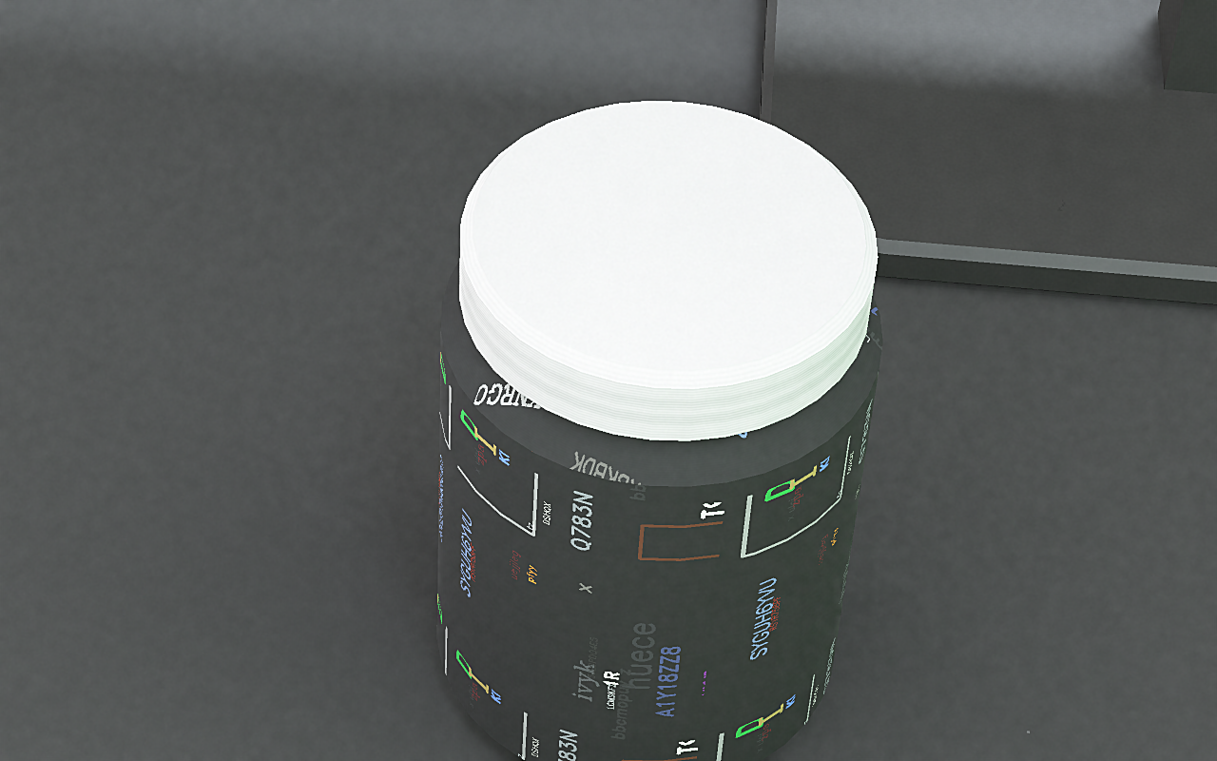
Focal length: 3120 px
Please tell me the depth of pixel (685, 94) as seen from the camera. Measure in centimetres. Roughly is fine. 65
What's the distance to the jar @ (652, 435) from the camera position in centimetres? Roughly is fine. 46
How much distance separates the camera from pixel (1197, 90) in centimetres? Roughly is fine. 64
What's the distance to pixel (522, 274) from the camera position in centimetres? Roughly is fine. 46
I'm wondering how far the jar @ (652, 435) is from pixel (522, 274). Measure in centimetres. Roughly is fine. 3
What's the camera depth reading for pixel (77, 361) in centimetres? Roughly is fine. 59
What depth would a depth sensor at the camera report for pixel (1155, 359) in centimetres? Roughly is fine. 60
